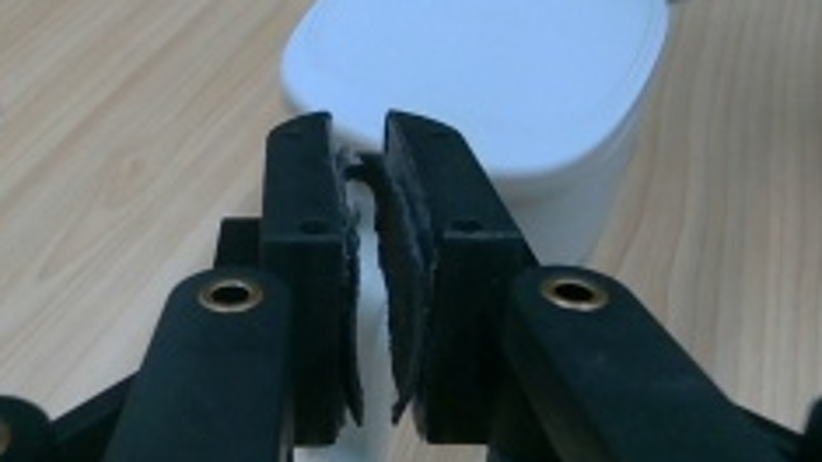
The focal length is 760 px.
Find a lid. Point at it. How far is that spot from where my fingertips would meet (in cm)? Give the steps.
Where the fingertips would meet: pixel (373, 232), depth ≈ 11.2 cm
Lid: pixel (487, 26), depth ≈ 16.3 cm
Forward = object depth − fingertip depth = 16.3 − 11.2 = 5.1 cm
Right of the fingertips ≈ 3.0 cm
Down from the fingertips ≈ -4.1 cm
Total distance = √(forward² + right² + down²) = √(5.1² + 3.0² + (-4.1)²) = 7.2 cm
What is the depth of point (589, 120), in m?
0.140
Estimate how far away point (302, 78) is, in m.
0.152
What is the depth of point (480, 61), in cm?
15.4
